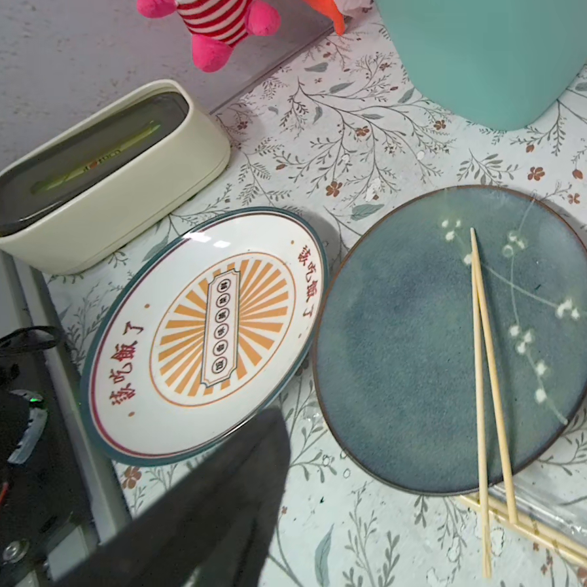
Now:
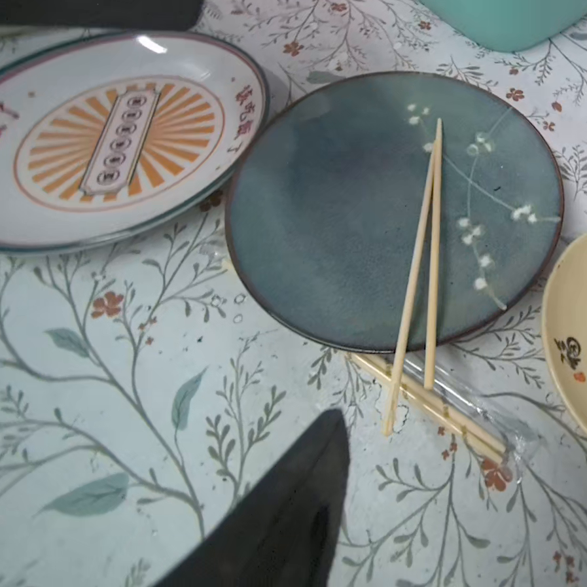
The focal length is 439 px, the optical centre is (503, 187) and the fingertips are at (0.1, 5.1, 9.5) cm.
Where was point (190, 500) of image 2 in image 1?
out of view
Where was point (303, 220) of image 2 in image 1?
[378, 368]
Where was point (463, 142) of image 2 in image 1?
[498, 245]
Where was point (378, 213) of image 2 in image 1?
[438, 341]
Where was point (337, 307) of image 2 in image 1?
[423, 450]
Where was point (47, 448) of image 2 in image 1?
out of view
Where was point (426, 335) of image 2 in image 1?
[502, 464]
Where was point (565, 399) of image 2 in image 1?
out of view
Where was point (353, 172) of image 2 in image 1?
[409, 306]
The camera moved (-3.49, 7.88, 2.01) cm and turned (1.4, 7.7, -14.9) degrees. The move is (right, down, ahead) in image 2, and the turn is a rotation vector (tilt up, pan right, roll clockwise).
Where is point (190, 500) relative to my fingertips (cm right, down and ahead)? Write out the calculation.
Match in image 1: out of view, so can't triangulate
Depth ≈ 20.2 cm
Right of the camera ≈ -14.4 cm
Down from the camera ≈ 13.4 cm
Offset = (right, down, depth) - fingertips = (-14.4, 13.4, 20.2) - (0.1, 5.1, 9.5) = (-14.5, 8.3, 10.7) cm
Would closing now pinch that exact spot? no
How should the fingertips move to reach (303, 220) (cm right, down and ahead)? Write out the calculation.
Match in image 1: (378, 368)
Lens distortion: small, but non-square pixels can throw off triangulation
Depth ≈ 28.4 cm
Right of the camera = (x - centre x) · depth / focal length = (303 - 503) · 28.4 / 439 = -12.9 cm
Down from the camera = (y - centre y) · depth / focal length = (220 - 187) · 28.4 / 439 = 2.1 cm
Offset = (right, down, depth) - fingertips = (-12.9, 2.1, 28.4) - (0.1, 5.1, 9.5) = (-13.0, -3.0, 18.9) cm
Would closing now pinch that exact spot? no
